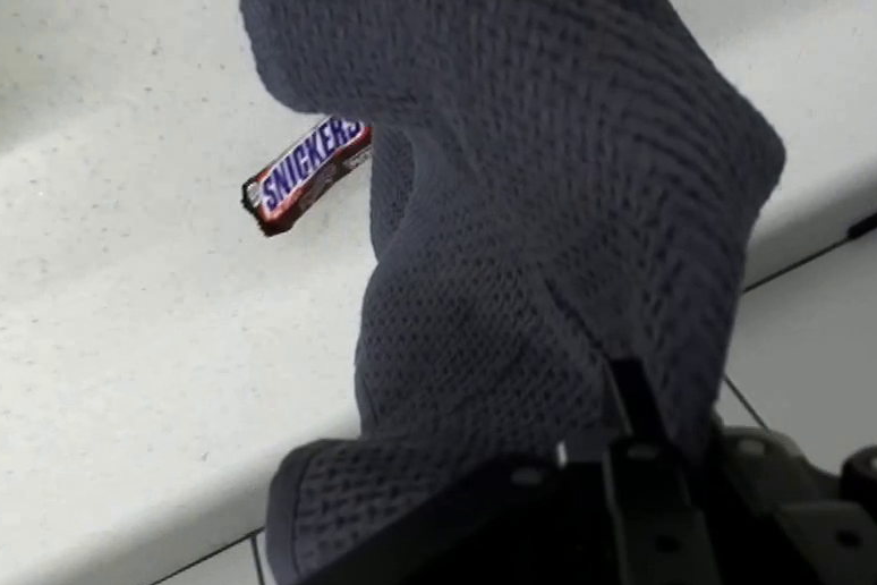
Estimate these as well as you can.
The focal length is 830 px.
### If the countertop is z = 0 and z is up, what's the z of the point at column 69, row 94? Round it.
0 centimetres.

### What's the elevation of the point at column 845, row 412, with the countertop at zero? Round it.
14 centimetres.

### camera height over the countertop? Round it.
44 centimetres.

